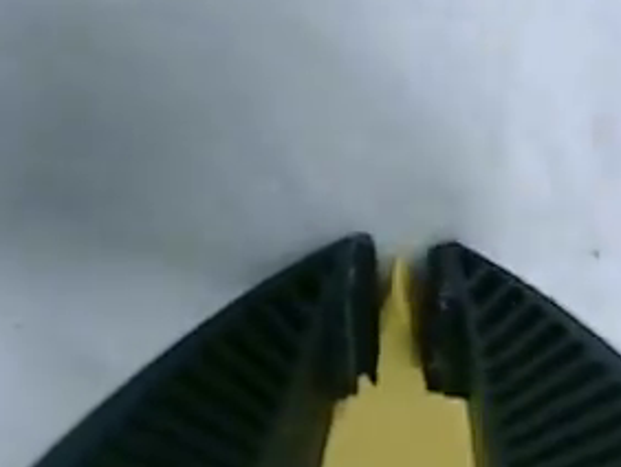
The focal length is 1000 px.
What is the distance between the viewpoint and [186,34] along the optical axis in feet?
0.407

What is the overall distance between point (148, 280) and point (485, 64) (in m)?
0.058

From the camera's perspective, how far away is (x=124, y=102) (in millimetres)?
131

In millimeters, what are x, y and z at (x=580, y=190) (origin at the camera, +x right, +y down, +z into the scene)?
(36, -6, 130)

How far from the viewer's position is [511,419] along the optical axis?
0.099 meters

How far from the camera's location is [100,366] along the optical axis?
0.513 feet

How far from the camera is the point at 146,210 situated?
0.459 ft

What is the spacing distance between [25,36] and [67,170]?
0.065ft

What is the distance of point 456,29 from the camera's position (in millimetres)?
120

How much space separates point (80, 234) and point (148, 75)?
1.09 inches

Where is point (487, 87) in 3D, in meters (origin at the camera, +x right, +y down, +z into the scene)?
(0.022, -0.018, 0.123)

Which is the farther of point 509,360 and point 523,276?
point 523,276

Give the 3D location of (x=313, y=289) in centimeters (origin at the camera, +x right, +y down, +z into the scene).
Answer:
(0.0, 0.7, 12.2)

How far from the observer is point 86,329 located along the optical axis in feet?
0.502

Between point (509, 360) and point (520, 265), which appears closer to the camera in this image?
point (509, 360)

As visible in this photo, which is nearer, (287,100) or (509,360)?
(509,360)

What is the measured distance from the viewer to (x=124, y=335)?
6.01 inches

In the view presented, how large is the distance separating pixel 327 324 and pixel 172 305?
0.037 metres

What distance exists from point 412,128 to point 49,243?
0.054 metres

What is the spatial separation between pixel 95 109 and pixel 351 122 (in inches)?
1.31

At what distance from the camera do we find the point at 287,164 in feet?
0.436
